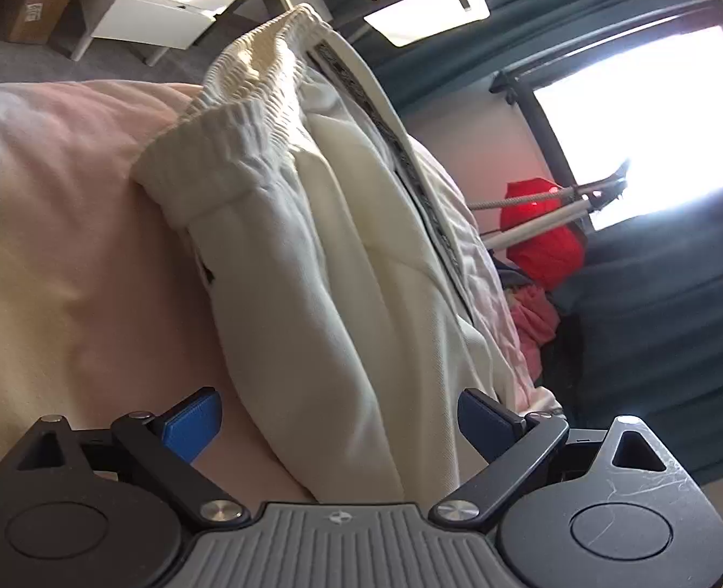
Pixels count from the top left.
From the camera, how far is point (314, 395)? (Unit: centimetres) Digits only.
18.4
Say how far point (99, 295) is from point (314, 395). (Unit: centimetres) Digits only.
10.6
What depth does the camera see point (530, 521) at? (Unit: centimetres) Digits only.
5.6
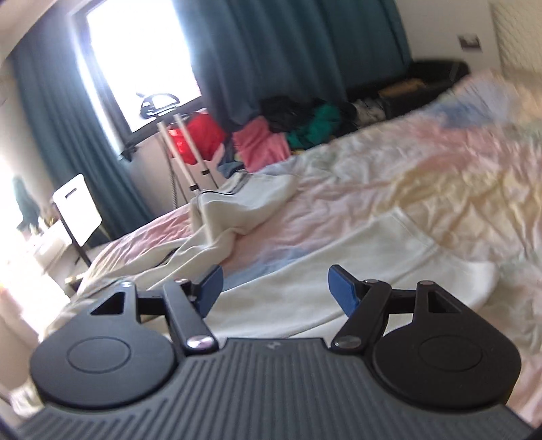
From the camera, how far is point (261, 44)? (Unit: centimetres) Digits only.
138.3
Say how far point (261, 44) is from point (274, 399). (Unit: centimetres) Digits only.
175.1
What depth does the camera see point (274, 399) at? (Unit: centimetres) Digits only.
3.8
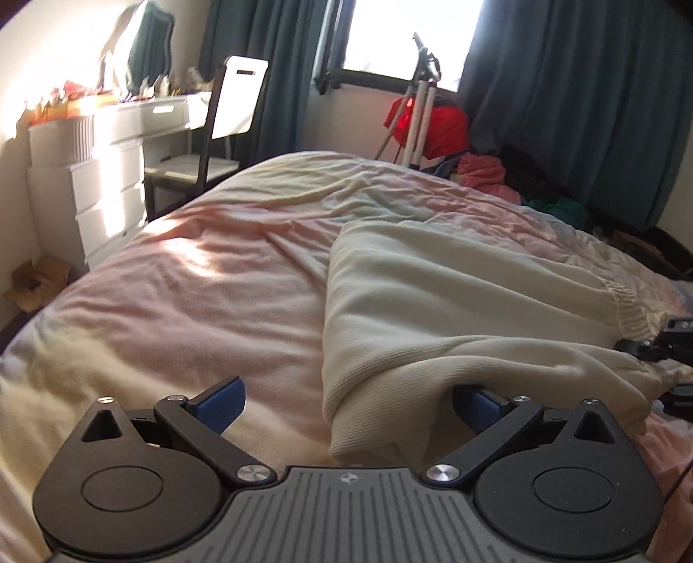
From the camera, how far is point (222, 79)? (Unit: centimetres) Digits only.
93.4
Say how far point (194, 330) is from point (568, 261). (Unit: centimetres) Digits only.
66.1
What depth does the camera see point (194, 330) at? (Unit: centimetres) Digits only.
22.5
